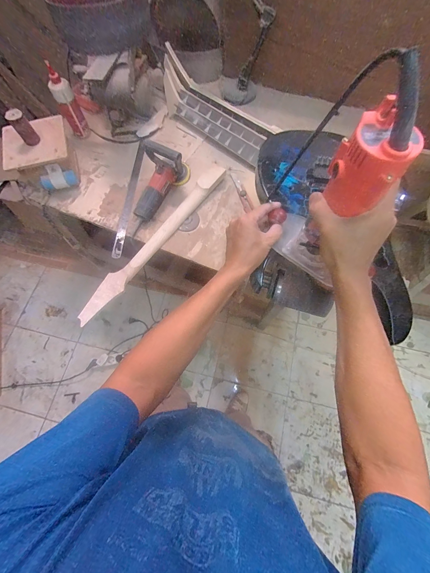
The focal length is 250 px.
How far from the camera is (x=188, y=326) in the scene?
371 mm

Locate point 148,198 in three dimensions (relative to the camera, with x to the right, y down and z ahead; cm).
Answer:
(-21.4, -28.3, 80.7)

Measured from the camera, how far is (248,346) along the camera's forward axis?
1389mm

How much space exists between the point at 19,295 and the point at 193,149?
1311 millimetres

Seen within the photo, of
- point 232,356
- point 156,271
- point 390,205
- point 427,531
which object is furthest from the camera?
point 232,356

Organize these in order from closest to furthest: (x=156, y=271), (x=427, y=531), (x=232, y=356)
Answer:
(x=427, y=531) < (x=156, y=271) < (x=232, y=356)

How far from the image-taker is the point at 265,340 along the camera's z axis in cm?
140.4

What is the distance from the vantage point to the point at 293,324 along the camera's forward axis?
141.2 cm

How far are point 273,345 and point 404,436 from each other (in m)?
1.146

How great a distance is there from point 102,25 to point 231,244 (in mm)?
741

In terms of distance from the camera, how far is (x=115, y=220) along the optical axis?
86.5 cm

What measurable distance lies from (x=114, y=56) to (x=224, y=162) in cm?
43.6

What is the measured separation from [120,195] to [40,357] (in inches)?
41.59

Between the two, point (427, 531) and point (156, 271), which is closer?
point (427, 531)

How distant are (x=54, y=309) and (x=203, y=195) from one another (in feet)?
3.874

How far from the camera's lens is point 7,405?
4.156ft

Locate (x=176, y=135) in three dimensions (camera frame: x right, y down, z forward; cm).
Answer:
(-15.0, -59.4, 98.7)

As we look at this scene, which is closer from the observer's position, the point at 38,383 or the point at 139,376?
the point at 139,376

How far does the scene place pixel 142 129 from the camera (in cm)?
97.3

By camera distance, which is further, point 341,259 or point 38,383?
point 38,383

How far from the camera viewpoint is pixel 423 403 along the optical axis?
125.5 cm

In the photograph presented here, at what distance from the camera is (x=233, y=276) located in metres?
0.405

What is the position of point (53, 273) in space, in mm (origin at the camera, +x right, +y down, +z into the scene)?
(-1002, -83, 1553)
